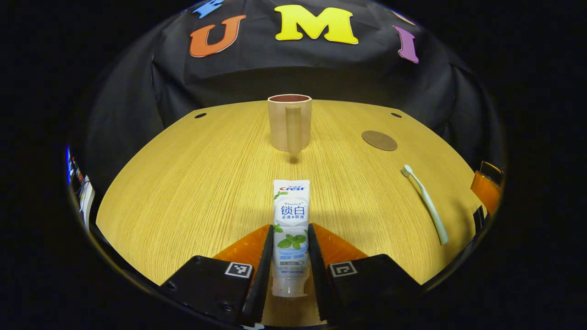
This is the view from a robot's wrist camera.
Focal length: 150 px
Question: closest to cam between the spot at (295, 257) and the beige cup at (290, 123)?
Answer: spot at (295, 257)

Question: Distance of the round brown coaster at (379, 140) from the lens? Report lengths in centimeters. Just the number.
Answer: 27.3

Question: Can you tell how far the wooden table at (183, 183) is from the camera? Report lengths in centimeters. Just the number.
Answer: 18.3

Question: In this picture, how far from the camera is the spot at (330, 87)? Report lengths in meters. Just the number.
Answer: 0.502

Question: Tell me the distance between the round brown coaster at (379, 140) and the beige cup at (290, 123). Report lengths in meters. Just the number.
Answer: 0.212

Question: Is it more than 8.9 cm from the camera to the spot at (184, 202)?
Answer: yes

